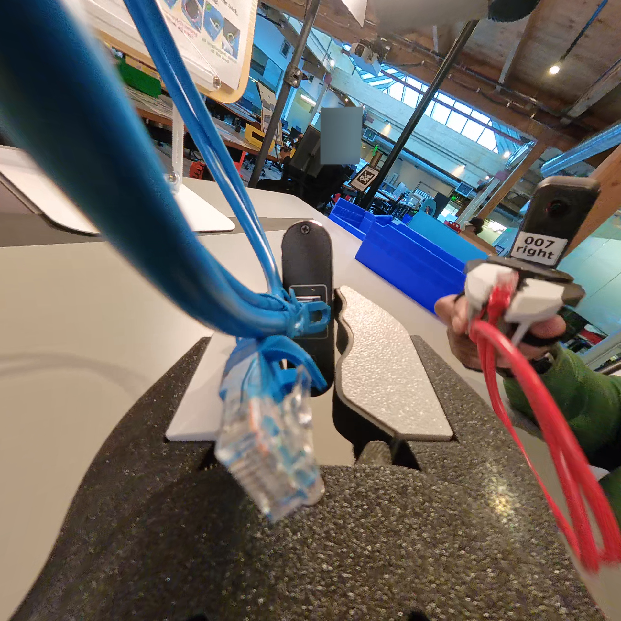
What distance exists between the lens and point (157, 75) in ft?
5.40

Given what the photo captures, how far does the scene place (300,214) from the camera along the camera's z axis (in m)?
0.69

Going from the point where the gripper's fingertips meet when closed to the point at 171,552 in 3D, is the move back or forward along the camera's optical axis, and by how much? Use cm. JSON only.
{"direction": "back", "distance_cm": 10.2}

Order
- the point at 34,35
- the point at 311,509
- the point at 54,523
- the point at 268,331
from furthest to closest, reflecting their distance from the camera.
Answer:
the point at 54,523
the point at 268,331
the point at 311,509
the point at 34,35

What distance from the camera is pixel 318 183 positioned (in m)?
2.25

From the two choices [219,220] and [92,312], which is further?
[219,220]

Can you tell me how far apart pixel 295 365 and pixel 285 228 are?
0.49 metres

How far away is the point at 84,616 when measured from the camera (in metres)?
0.04

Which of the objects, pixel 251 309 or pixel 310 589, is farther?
pixel 251 309

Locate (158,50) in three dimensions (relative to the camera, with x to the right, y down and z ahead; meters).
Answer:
(-0.045, -0.076, 0.077)

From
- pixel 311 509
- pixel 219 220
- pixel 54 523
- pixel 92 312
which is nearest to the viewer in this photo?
pixel 311 509

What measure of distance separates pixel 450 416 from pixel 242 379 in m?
0.06

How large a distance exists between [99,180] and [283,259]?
0.09m

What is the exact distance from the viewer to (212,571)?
4.0 cm

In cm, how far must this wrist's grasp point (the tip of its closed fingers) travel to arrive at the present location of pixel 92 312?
16.2

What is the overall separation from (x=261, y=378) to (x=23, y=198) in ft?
1.08

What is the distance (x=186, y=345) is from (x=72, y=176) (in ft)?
0.63

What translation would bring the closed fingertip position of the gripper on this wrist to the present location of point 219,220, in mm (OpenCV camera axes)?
(-140, -129, 259)

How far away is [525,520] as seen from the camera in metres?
0.05

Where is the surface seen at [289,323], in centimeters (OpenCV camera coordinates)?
(-0.7, 0.4, 8.6)

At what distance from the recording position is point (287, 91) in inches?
24.79

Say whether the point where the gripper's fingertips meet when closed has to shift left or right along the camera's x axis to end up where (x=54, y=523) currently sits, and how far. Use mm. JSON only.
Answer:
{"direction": "left", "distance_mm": 104}

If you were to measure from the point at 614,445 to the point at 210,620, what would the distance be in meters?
0.52

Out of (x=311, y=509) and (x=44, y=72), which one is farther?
(x=311, y=509)

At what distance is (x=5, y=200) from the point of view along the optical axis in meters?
0.23

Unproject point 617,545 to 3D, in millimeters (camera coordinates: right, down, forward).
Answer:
(144, 110, 122)

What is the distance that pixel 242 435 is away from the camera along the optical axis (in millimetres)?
53
